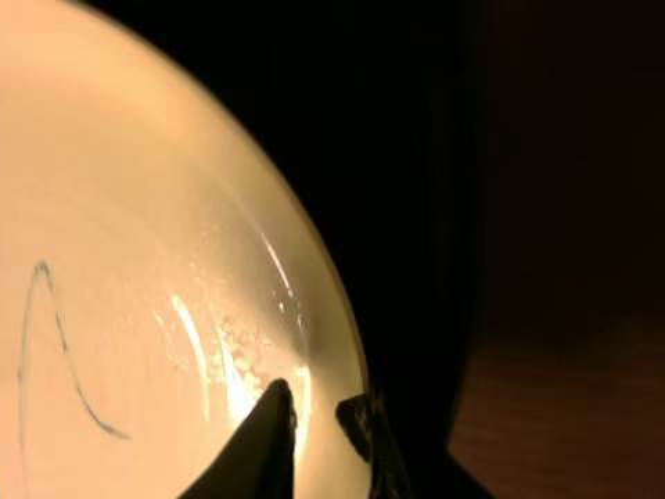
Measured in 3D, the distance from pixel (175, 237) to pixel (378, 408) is 2.4 inches.
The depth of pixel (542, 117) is 3.8 inches.
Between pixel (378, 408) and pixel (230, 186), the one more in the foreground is pixel (378, 408).
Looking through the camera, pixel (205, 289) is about 4.3 inches away.
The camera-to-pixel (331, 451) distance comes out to 4.6 inches.
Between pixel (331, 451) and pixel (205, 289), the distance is 2.1 inches.
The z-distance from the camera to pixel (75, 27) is 3.7 inches.
